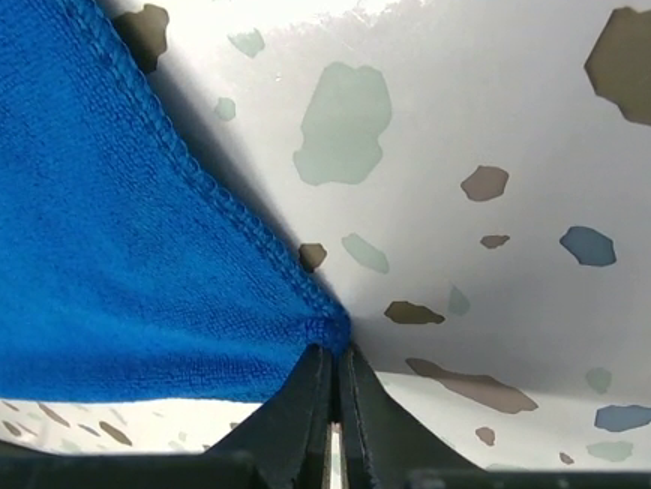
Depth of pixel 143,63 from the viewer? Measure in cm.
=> Approximately 11.1 cm
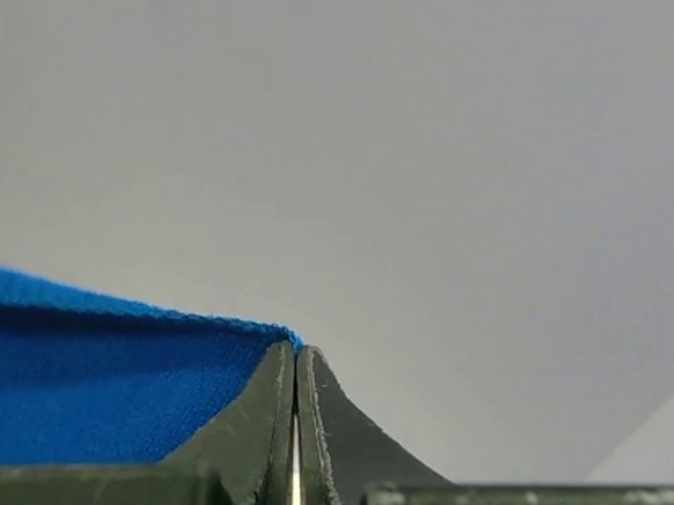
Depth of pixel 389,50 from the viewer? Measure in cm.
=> Approximately 54.4 cm
